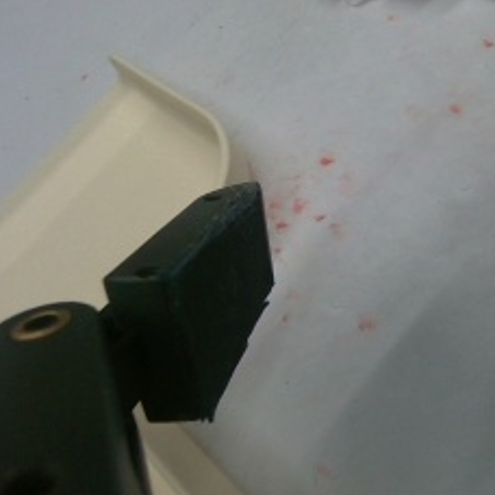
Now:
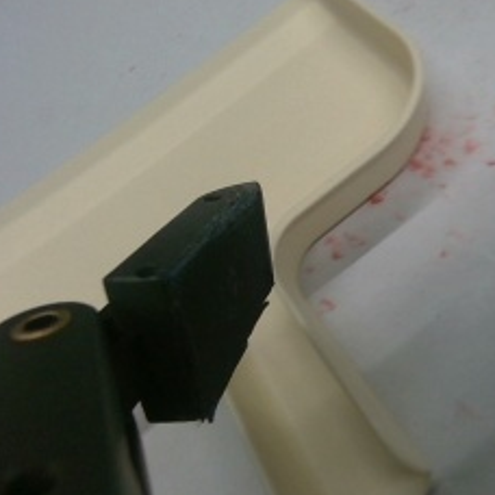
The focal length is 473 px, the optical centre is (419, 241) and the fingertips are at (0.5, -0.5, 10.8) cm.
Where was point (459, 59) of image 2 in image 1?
[280, 122]
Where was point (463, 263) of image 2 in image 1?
[305, 323]
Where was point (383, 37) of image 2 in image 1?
[194, 117]
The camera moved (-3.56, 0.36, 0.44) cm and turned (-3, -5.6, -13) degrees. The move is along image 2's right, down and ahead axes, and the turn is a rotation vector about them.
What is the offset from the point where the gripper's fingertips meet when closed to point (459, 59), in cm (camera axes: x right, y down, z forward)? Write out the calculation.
Match in image 1: (280, 122)
Lens distortion: small
Without the rotation = (280, 122) rotated by (3, 5.6, 13) degrees = (359, 75)
Shift in x = 359 - 459 = -100 px
Pixels from centre = 359 - 419 = -60 px
Depth = (focal length · move right - pixels from centre · move ahead) / shift = (473 · (-3.56) - (-60) · 0.44) / (-100) = (-1683.88 - (-26.4)) / (-100) = -1657.48 / (-100) = 16.6 cm
Right of the camera = (x - centre x) · depth / focal length = (459 - 419) · 16.6 / 473 = 1.4 cm
Down from the camera = (y - centre y) · depth / focal length = (59 - 241) · 16.6 / 473 = -6.4 cm
From the fingertips = (right, down, depth) - fingertips = (1.4, -6.4, 16.6) - (0.5, -0.5, 10.8) = (0.9, -5.9, 5.8) cm
Between the fingers? no
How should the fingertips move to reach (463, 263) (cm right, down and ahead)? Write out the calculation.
Match in image 1: (305, 323)
Lens distortion: small
Without the rotation = (305, 323) rotated by (3, 5.6, 13) degrees = (341, 275)
Shift in x = 341 - 463 = -122 px
Pixels from centre = 341 - 419 = -78 px
Depth = (focal length · move right - pixels from centre · move ahead) / shift = (473 · (-3.56) - (-78) · 0.44) / (-122) = (-1683.88 - (-34.32)) / (-122) = -1649.56 / (-122) = 13.5 cm
Right of the camera = (x - centre x) · depth / focal length = (463 - 419) · 13.5 / 473 = 1.3 cm
Down from the camera = (y - centre y) · depth / focal length = (263 - 241) · 13.5 / 473 = 0.6 cm
From the fingertips = (right, down, depth) - fingertips = (1.3, 0.6, 13.5) - (0.5, -0.5, 10.8) = (0.8, 1.1, 2.7) cm
Between the fingers? no
